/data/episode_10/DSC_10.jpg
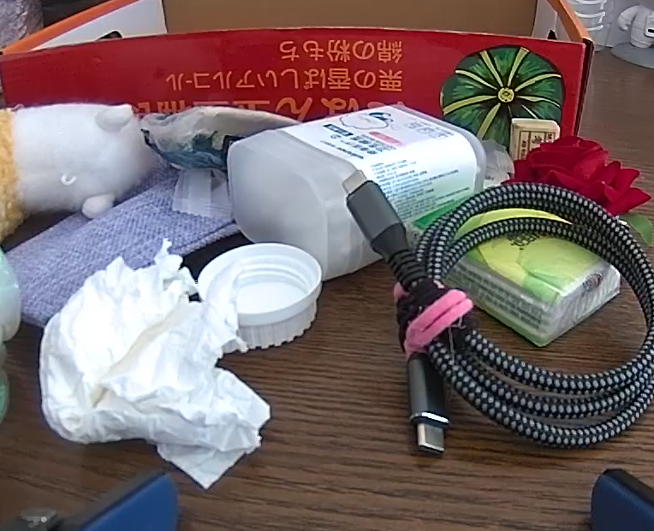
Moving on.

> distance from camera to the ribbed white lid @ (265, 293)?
0.204m
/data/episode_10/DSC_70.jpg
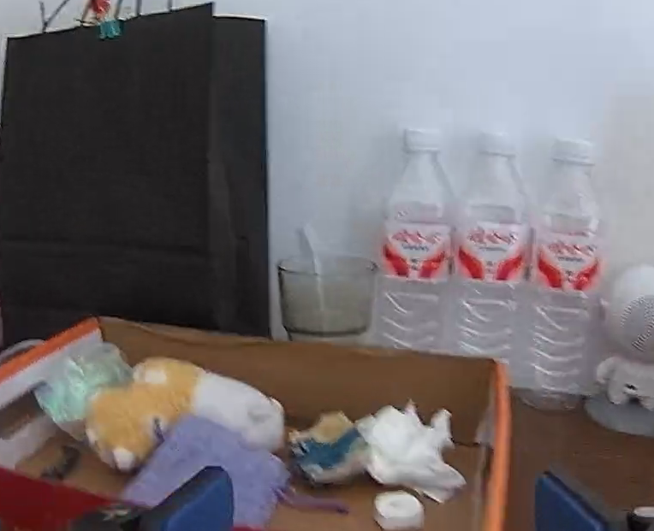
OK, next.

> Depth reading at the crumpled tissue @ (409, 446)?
0.394m
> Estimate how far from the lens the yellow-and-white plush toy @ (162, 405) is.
0.408m
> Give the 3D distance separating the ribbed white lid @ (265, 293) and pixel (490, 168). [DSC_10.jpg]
0.132m
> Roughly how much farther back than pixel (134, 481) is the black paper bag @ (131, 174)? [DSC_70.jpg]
0.144m
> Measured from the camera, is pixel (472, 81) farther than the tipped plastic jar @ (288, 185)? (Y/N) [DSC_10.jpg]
Y
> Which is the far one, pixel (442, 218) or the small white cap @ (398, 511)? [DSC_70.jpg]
Pixel (442, 218)
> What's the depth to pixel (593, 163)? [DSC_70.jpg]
0.504m
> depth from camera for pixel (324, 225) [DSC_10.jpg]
0.215m
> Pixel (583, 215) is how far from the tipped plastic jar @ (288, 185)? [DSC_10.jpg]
0.104m
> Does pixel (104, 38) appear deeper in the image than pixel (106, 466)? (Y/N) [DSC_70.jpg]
Y
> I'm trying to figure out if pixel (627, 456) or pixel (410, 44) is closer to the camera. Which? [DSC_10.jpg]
Pixel (627, 456)
